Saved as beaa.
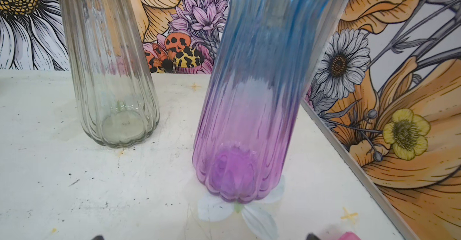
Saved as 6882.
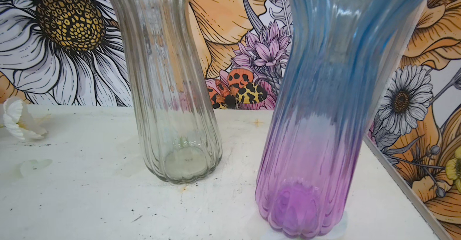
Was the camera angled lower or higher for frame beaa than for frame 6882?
lower
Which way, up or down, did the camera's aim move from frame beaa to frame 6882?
up
